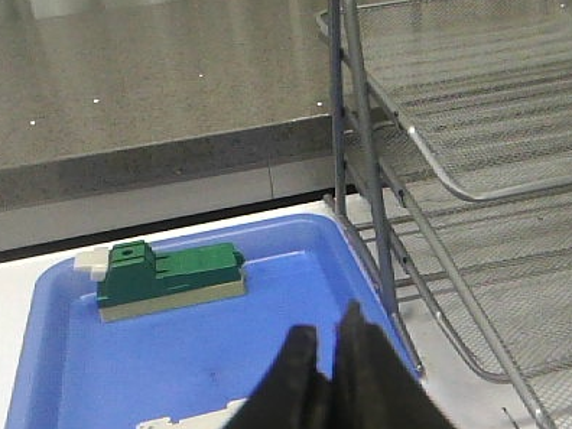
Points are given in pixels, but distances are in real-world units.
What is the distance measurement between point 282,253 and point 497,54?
0.263 meters

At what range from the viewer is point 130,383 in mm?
528

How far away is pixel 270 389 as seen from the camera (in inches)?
3.79

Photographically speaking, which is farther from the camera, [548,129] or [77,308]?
[77,308]

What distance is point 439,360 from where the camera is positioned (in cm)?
51.5

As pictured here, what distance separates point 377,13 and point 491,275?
275 millimetres

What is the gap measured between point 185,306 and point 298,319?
3.91 inches

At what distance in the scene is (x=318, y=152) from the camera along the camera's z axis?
2.368ft

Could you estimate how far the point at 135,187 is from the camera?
702 millimetres

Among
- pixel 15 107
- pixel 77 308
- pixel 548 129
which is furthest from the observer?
pixel 15 107

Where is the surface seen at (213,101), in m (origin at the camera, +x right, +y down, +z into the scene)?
(-0.078, -0.121, 0.770)

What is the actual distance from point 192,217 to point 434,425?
65.9 cm

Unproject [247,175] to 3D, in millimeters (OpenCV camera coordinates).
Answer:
(-38, -39, 720)

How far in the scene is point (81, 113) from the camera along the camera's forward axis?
0.775 meters

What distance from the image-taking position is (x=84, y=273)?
0.592m

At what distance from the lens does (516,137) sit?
1.532 feet

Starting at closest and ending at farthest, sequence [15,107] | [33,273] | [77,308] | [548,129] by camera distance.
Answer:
[548,129], [77,308], [33,273], [15,107]

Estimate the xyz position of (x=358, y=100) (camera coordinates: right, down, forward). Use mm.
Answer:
(51, -80, 494)

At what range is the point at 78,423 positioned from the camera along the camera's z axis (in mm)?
499

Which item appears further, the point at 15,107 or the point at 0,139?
the point at 15,107

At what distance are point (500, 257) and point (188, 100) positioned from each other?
0.377m

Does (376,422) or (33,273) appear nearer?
(376,422)

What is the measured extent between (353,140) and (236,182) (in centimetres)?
14.3
